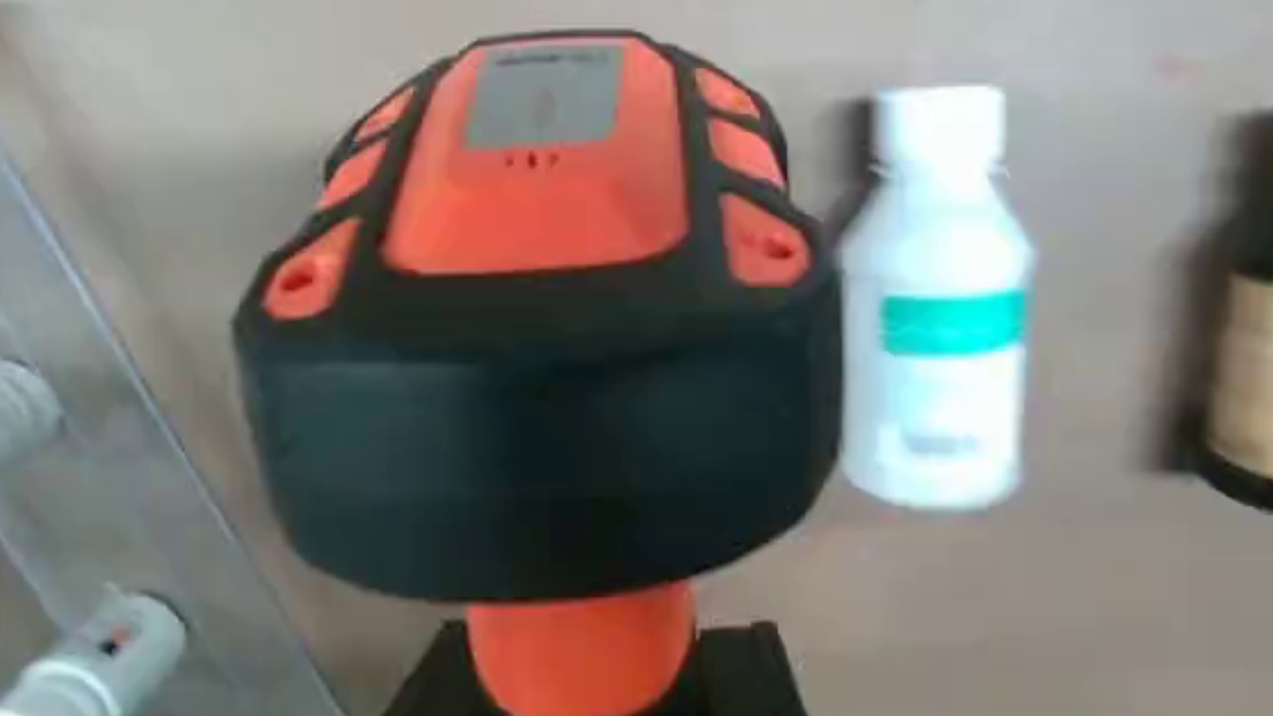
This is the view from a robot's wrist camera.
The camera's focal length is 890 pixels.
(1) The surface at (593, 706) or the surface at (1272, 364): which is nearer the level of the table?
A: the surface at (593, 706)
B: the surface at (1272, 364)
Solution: B
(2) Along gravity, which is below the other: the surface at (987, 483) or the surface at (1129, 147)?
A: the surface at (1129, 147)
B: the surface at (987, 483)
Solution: A
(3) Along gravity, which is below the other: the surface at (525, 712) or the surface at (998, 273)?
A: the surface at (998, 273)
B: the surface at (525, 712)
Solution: A
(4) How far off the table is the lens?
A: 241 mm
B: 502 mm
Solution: A
